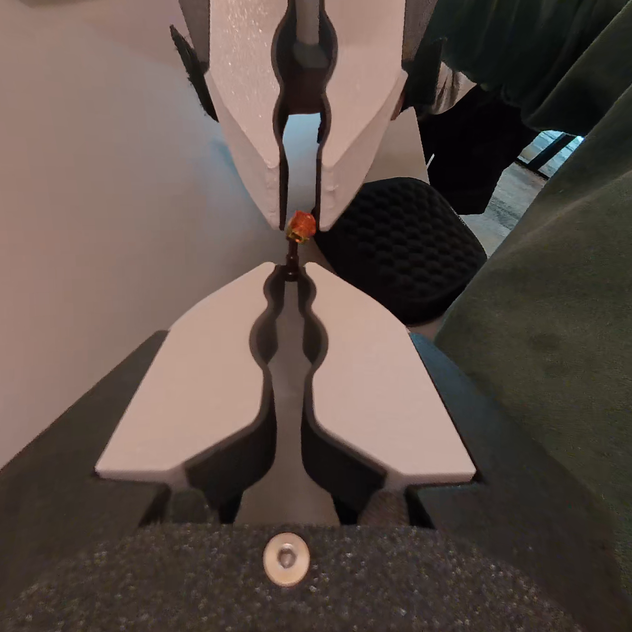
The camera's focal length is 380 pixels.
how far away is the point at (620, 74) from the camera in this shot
26.7 cm

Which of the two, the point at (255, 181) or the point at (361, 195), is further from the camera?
the point at (361, 195)

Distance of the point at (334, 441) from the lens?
7.0 cm

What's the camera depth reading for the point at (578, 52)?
28.2 cm

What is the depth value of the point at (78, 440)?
6.6 cm

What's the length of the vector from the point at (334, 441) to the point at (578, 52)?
35.6 cm

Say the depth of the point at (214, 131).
29.6 cm

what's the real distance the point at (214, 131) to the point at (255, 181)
20.9 cm

